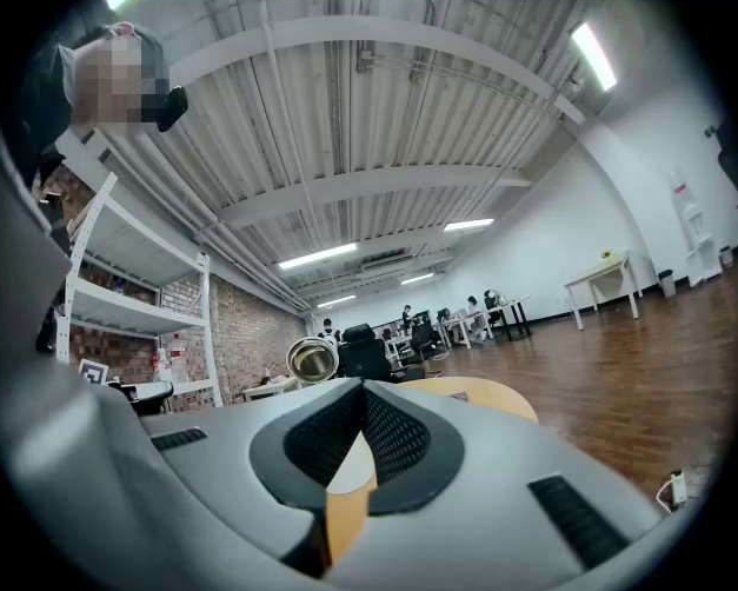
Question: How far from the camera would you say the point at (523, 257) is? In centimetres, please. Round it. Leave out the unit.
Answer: 298

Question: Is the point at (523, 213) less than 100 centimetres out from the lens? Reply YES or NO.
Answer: NO

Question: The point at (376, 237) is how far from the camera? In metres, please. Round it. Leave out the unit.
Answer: 3.49

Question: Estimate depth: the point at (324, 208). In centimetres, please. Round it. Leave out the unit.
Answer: 235

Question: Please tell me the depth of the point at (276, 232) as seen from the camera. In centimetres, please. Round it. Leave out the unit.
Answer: 245

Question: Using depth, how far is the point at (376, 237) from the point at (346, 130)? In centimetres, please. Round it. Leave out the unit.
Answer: 220

